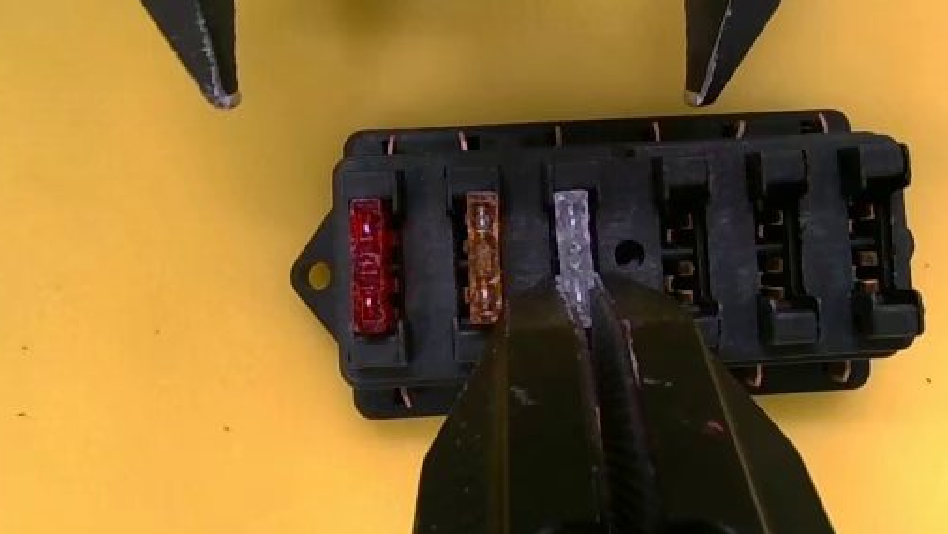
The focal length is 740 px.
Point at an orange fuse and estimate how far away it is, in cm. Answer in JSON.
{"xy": [482, 259], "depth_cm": 11.3}
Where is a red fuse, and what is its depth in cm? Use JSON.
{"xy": [373, 263], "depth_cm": 11.0}
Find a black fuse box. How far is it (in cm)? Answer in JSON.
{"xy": [797, 259], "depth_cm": 11.5}
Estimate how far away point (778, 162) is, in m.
0.113
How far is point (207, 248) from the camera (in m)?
0.136
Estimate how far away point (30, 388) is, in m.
0.131
